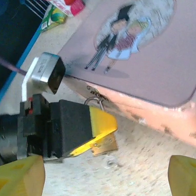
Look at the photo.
1. How much more depth does the key at (x=112, y=161) have than the tiny brass padlock at (x=108, y=144)? Answer in mm.
Just about 66 mm.
2. How much more depth does pixel (x=123, y=18) have than pixel (x=137, y=66)? Answer in mm.
Just about 67 mm.
3. How much more depth does pixel (x=14, y=41) have than pixel (x=195, y=156)? Answer in mm.
Just about 504 mm.
4. How far off is pixel (x=152, y=124) from whoever took this picture? Answer in mm.
The camera is 243 mm from pixel (x=152, y=124).
5. Using depth, how far is the key at (x=112, y=161) from the tiny brass padlock at (x=108, y=144)? Answer in mm.
Estimated: 78 mm.
6. Not the pixel distance, the real one: how far is pixel (x=70, y=114) from pixel (x=49, y=145)? Answer in mm.
Close to 39 mm.
7. Please tell me the depth of pixel (x=70, y=114) as seen from the camera. Answer in mm.
Close to 218 mm.
